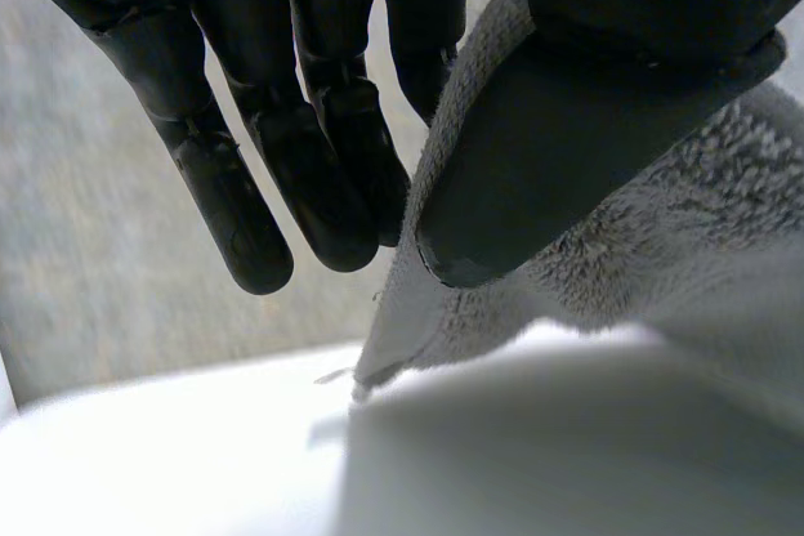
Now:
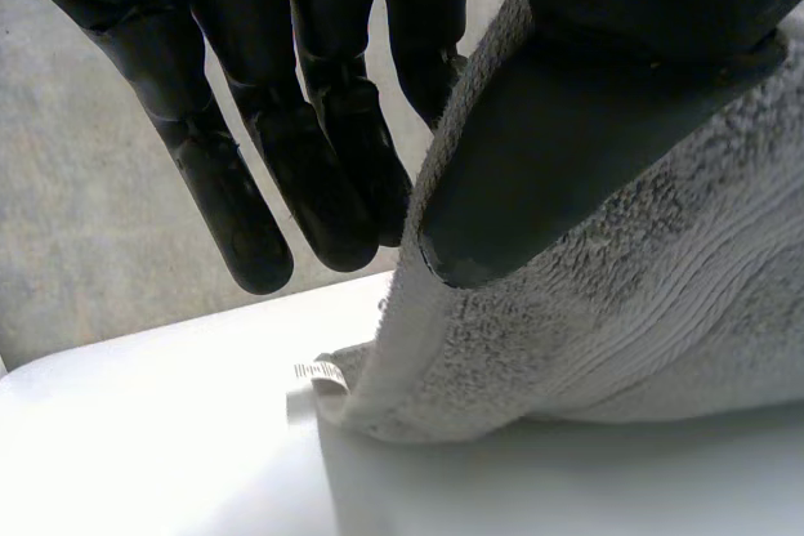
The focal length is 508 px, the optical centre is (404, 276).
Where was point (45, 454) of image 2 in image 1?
[44, 528]
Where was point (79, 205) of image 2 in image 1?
[112, 240]
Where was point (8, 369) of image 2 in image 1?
[18, 402]
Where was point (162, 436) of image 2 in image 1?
[176, 520]
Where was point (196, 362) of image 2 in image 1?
[218, 423]
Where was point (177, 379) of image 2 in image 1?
[196, 443]
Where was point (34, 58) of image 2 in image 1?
[85, 89]
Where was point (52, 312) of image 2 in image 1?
[71, 349]
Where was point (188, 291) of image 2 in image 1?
[215, 337]
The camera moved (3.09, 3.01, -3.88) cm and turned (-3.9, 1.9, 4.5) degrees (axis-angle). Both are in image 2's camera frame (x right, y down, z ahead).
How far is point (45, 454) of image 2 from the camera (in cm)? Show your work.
Match in image 1: (44, 528)
Lens distortion: small
With the camera's turn undone = (44, 528) rotated by (3.9, -1.9, -4.5) degrees = (50, 519)
Disparity in y = 519 - 454 = 65 px
Pixels from centre = 519 - 276 = 243 px
Depth = (focal length * move down - pixels from centre * move ahead) / disparity = (508 * 3.01 - 243 * (-3.88)) / 65 = (1529.08 - (-942.84)) / 65 = 2471.92 / 65 = 38.0 cm
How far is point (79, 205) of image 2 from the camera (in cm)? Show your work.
Match in image 1: (112, 240)
Lens distortion: small
With the camera's turn undone = (112, 240) rotated by (3.9, -1.9, -4.5) degrees = (84, 228)
Disparity in y = 228 - 205 = 23 px
Pixels from centre = 228 - 276 = -48 px
Depth = (focal length * move down - pixels from centre * move ahead) / disparity = (508 * 3.01 - (-48) * (-3.88)) / 23 = (1529.08 - 186.24) / 23 = 1342.84 / 23 = 58.4 cm
